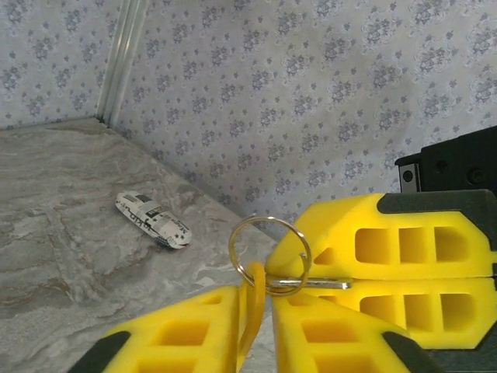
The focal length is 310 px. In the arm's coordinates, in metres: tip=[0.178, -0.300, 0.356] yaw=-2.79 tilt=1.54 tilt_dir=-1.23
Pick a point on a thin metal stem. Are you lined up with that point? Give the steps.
Thin metal stem: pixel (314, 284)
Where the gripper would land if lowered straight down: (256, 301)
Error right in the picture ≈ 0.011 m
Error up in the picture ≈ -0.003 m
Picture right, in the arm's axes = (cos(yaw), sin(yaw)) = (cos(-2.79), sin(-2.79)) = (-0.939, -0.344)
Picture up, in the arm's axes = (-sin(yaw), cos(yaw)) = (0.344, -0.939)
Move = error right × picture right + error up × picture up = 0.011 × (-0.939, -0.344) + (-0.003) × (0.344, -0.939) = (-0.011, -0.001) m
Target = tip + move = (0.178, -0.300) + (-0.011, -0.001) = (0.167, -0.301) m
Distance to move = √((-0.011)² + (-0.001)²) = 0.011 m
Lined up (within 0.02 m)? 0.011 < 0.02, so yes
